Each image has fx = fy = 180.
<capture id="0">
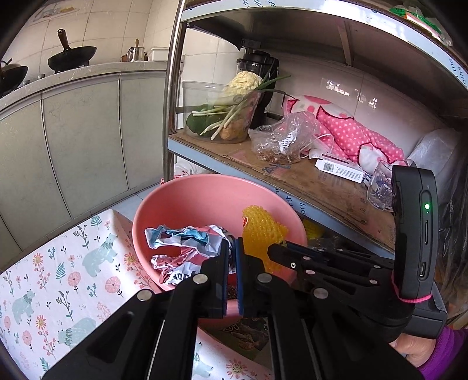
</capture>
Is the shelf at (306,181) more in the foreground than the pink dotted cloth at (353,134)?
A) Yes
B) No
A
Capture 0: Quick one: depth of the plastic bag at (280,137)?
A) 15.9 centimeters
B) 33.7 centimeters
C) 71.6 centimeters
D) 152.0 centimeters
B
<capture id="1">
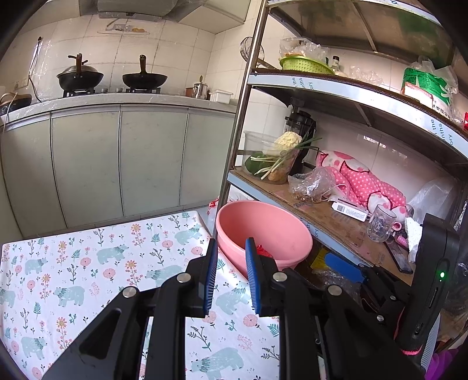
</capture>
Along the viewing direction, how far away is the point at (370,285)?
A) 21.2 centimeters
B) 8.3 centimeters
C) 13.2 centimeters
C
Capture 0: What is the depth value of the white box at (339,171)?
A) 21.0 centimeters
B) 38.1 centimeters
B
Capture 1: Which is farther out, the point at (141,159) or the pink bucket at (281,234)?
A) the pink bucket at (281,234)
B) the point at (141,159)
B
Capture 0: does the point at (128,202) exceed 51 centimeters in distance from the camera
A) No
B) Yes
B
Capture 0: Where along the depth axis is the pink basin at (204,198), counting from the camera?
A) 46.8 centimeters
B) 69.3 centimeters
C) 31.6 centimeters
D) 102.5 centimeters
C
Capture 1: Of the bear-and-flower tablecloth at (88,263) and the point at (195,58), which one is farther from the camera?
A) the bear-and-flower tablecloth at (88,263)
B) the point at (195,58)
B
